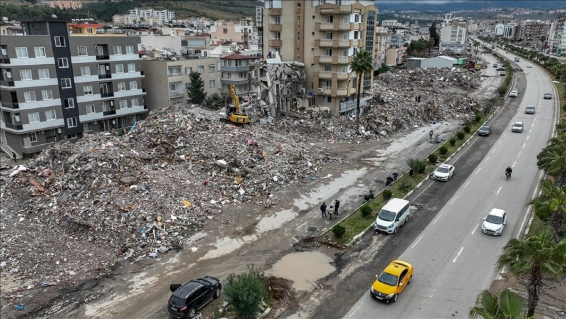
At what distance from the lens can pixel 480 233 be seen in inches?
1010

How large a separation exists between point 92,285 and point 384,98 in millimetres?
56226

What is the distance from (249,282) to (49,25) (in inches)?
1735

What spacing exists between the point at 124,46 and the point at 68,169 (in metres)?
28.6

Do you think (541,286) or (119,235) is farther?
(119,235)

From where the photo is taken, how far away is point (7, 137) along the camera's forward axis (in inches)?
1893

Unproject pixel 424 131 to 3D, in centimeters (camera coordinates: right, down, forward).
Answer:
(1934, -380, 5331)

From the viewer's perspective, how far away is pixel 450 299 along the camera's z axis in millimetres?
19109

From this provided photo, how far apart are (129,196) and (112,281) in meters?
7.86

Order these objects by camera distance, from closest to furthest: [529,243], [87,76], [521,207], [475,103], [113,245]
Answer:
[529,243], [113,245], [521,207], [87,76], [475,103]

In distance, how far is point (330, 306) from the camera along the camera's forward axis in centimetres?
1905

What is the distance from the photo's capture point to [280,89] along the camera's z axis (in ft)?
173

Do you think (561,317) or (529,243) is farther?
(561,317)

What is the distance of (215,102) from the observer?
63375 mm

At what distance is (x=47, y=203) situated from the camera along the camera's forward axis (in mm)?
29344

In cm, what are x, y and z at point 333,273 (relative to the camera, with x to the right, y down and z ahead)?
(283, 634, 2178)

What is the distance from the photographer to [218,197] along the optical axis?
30.9 m

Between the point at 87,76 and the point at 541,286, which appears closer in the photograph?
the point at 541,286

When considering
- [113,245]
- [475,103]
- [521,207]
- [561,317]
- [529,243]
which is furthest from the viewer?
[475,103]

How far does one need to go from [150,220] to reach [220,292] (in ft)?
28.8

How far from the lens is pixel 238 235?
26.5 meters

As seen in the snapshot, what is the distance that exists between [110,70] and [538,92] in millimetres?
79244

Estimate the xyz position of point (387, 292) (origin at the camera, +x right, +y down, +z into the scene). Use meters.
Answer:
(5.05, 6.38, 18.80)
